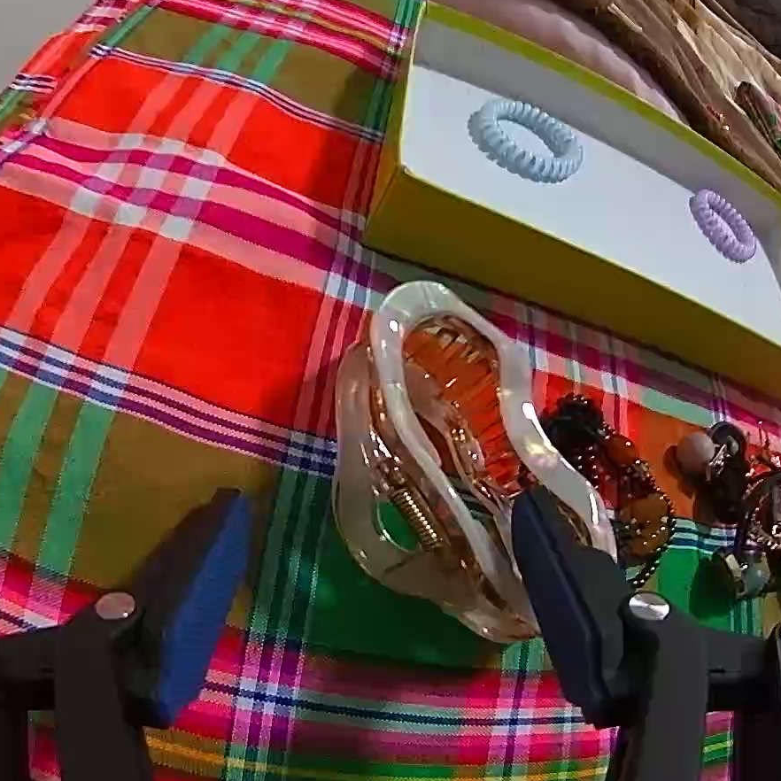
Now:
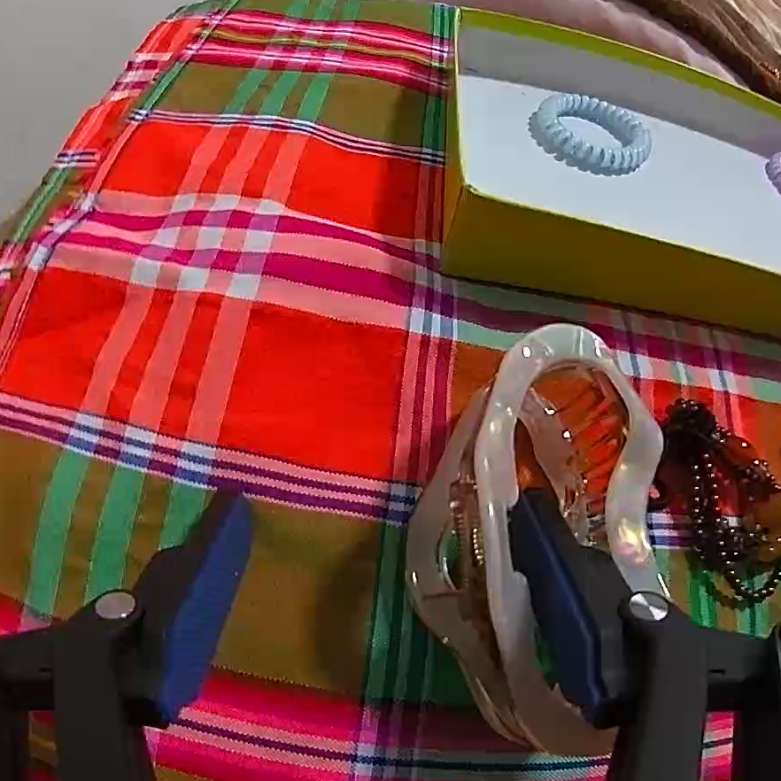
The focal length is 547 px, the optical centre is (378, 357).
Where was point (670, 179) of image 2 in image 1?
[596, 195]
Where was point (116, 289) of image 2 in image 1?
[55, 214]
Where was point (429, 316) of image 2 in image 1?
[345, 282]
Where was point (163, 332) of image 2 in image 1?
[93, 261]
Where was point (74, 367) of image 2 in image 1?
[4, 283]
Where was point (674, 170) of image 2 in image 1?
[601, 188]
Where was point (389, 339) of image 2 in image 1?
[305, 298]
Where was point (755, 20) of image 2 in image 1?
[712, 66]
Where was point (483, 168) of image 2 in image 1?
[416, 153]
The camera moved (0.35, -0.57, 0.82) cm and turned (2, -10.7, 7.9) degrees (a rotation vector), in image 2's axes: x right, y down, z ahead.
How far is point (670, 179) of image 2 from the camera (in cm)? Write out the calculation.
In image 1: (596, 195)
Lens distortion: too large to triangulate
Estimated depth ≈ 20.9 cm
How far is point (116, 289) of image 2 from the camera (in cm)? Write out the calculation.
In image 1: (55, 214)
Lens distortion: too large to triangulate
Estimated depth ≈ 14.6 cm
